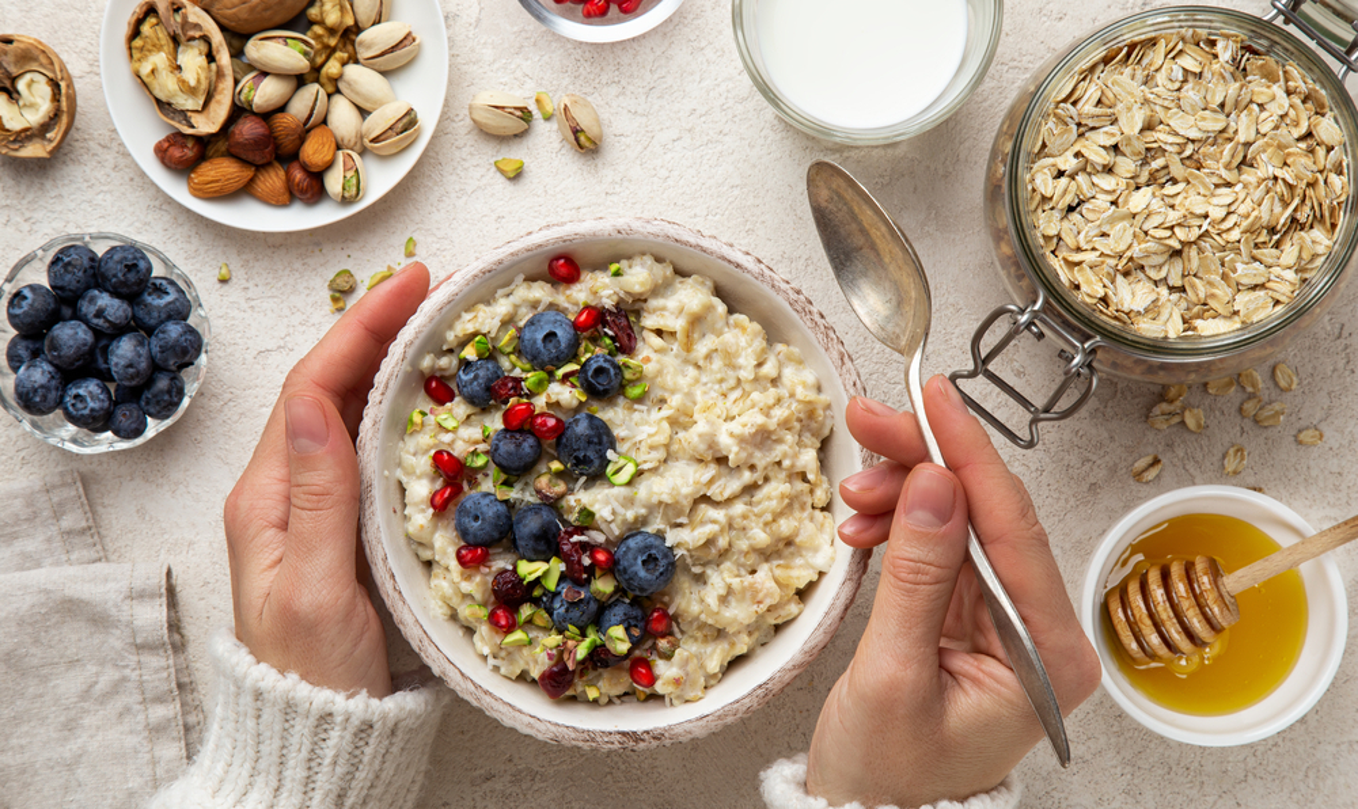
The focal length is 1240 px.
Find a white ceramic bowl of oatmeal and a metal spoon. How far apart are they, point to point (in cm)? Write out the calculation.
White ceramic bowl of oatmeal: at (424, 540), depth ~ 34.3 cm
Metal spoon: at (905, 331), depth ~ 36.5 cm
Gap in the image plane ~ 15.0 cm
Depth gap = 36.5 - 34.3 = 2.2 cm
Distance = sqrt(gap in the image plane**2 + depth gap**2) = sqrt(15.0**2 + 2.2**2) = 15.2 cm
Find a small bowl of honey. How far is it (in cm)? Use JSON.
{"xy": [1237, 654], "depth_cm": 39.8}
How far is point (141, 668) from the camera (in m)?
0.41
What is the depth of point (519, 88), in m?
0.41
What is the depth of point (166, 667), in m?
0.41
